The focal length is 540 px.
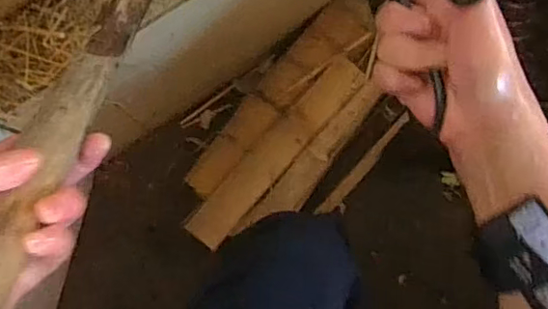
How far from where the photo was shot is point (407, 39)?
0.334 metres

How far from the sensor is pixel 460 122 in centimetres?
31.7

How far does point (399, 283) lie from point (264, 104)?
39.8 cm

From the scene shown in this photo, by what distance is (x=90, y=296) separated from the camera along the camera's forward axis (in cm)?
95.7

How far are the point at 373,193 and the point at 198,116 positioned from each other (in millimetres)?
350

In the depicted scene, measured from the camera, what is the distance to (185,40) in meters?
0.951

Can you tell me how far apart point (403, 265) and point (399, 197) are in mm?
120

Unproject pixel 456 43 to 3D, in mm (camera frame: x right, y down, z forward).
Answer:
(102, -61, 302)

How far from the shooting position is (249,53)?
3.222 ft

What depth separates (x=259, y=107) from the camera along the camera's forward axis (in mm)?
888

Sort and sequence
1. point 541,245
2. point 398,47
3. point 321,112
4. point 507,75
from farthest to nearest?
point 321,112 > point 398,47 > point 507,75 > point 541,245

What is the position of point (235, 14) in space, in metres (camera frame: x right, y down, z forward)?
(-0.066, -0.245, 0.948)

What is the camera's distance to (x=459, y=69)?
0.304 metres

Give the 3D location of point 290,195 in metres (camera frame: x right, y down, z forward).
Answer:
(0.028, 0.068, 0.907)

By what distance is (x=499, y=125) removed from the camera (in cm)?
30.1

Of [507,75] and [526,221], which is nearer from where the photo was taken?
[526,221]

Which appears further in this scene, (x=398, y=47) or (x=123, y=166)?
(x=123, y=166)

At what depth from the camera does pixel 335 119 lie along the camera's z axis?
907 millimetres

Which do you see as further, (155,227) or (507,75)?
(155,227)

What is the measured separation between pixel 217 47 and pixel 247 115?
0.526 feet

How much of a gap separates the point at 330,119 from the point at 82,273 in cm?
51.5

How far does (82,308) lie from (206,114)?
405 millimetres

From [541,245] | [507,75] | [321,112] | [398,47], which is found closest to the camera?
[541,245]
